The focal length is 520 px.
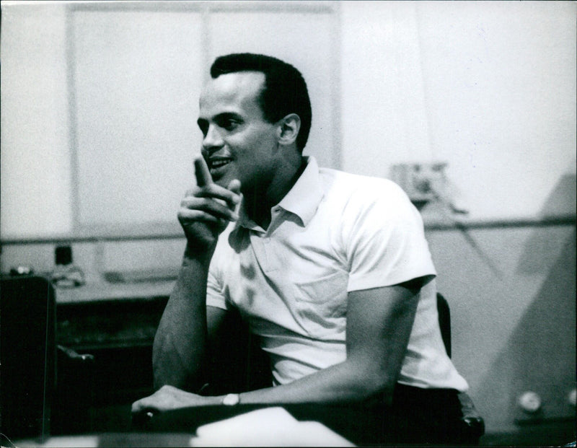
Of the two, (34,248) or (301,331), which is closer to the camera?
(301,331)

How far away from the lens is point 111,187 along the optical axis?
147 cm

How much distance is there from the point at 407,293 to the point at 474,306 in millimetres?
767

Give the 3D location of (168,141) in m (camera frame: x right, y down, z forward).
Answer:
(-0.34, -0.23, 1.45)

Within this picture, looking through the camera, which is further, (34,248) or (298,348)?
(34,248)

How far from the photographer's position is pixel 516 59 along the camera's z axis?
152cm

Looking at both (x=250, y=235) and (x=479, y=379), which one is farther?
(x=479, y=379)

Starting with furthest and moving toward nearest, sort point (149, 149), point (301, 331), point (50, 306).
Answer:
point (149, 149)
point (50, 306)
point (301, 331)

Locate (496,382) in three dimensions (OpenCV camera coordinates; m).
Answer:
(0.65, 0.50, 1.62)

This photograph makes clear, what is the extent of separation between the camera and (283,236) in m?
1.07

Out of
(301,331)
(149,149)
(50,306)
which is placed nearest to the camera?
(301,331)

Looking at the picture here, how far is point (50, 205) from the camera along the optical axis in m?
1.42

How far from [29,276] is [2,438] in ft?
1.15

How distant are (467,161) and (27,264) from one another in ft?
4.34

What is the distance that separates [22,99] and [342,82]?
0.86m

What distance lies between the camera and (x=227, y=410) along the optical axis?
782 millimetres

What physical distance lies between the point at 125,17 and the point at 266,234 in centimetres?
79

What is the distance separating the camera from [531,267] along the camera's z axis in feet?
5.42

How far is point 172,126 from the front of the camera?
4.74 feet

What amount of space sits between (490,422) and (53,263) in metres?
1.42

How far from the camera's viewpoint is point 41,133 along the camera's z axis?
139cm

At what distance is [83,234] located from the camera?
1.49 meters

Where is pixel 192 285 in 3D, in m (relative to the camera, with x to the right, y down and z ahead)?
(-0.19, 0.12, 1.04)
